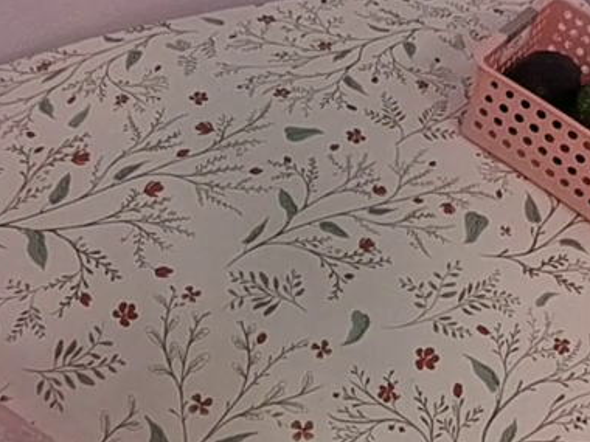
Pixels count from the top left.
the surface at (x=347, y=186) camera range: 408 millimeters
Euclidean the surface at (x=537, y=334)–the surface at (x=347, y=186): 182 millimeters
depth at the surface at (x=326, y=417): 301 millimeters
the surface at (x=174, y=44) distance to camera: 506 millimeters
